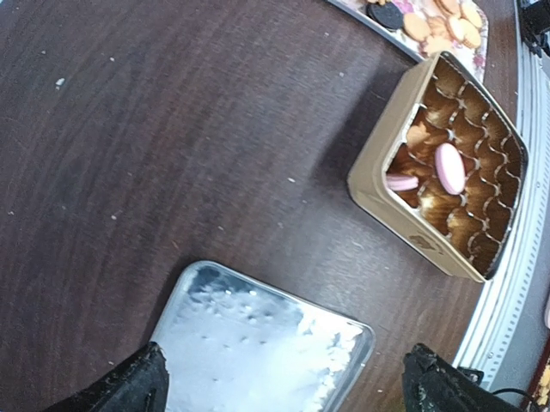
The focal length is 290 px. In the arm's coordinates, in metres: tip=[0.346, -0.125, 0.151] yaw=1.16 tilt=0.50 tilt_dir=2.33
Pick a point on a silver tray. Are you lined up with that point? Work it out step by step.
Silver tray: pixel (247, 347)
Going straight down, the gripper lands at: (248, 285)
Error right in the image ~ -0.001 m
Error up in the image ~ -0.057 m
Image right, in the arm's axes = (cos(yaw), sin(yaw)) = (cos(1.16), sin(1.16)) = (0.399, 0.917)
Image up, in the arm's axes = (-sin(yaw), cos(yaw)) = (-0.917, 0.399)
Move = error right * image right + error up * image up = -0.001 * (0.399, 0.917) + (-0.057) * (-0.917, 0.399) = (0.052, -0.024) m
Goal = tip + move = (0.346, -0.125) + (0.052, -0.024) = (0.398, -0.149) m
Length of the move = sqrt(0.052**2 + (-0.024)**2) = 0.057 m
Lined up (within 0.02 m)? 0.057 >= 0.02, so no
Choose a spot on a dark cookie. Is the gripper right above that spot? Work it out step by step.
Dark cookie: pixel (388, 16)
Going straight down, the gripper lands at: (248, 285)
Error right in the image ~ 0.145 m
Error up in the image ~ 0.283 m
Image right, in the arm's axes = (cos(yaw), sin(yaw)) = (cos(1.16), sin(1.16)) = (0.399, 0.917)
Image up, in the arm's axes = (-sin(yaw), cos(yaw)) = (-0.917, 0.399)
Move = error right * image right + error up * image up = 0.145 * (0.399, 0.917) + 0.283 * (-0.917, 0.399) = (-0.202, 0.246) m
Goal = tip + move = (0.346, -0.125) + (-0.202, 0.246) = (0.144, 0.121) m
Length of the move = sqrt((-0.202)**2 + 0.246**2) = 0.318 m
Lined up (within 0.02 m)? 0.318 >= 0.02, so no
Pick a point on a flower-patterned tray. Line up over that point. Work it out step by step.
Flower-patterned tray: pixel (473, 59)
Going straight down, the gripper lands at: (248, 285)
Error right in the image ~ 0.299 m
Error up in the image ~ 0.280 m
Image right, in the arm's axes = (cos(yaw), sin(yaw)) = (cos(1.16), sin(1.16)) = (0.399, 0.917)
Image up, in the arm's axes = (-sin(yaw), cos(yaw)) = (-0.917, 0.399)
Move = error right * image right + error up * image up = 0.299 * (0.399, 0.917) + 0.280 * (-0.917, 0.399) = (-0.137, 0.386) m
Goal = tip + move = (0.346, -0.125) + (-0.137, 0.386) = (0.209, 0.261) m
Length of the move = sqrt((-0.137)**2 + 0.386**2) = 0.410 m
Already lined up (within 0.02 m)? 0.410 >= 0.02, so no
